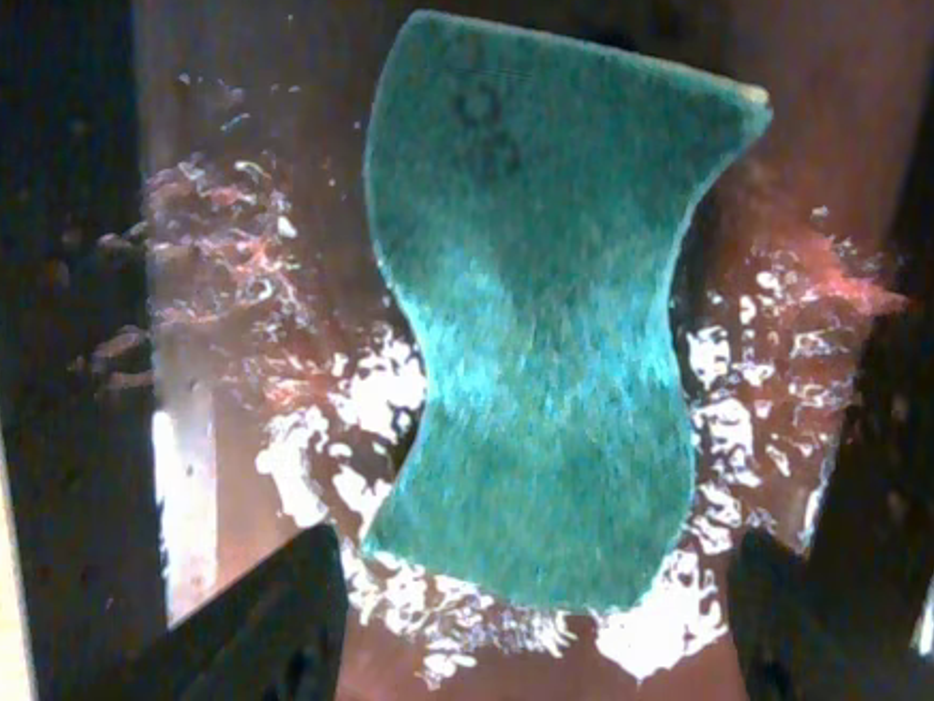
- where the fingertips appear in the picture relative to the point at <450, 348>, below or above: below
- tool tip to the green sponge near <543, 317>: 6 centimeters
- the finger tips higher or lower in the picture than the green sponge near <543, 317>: lower
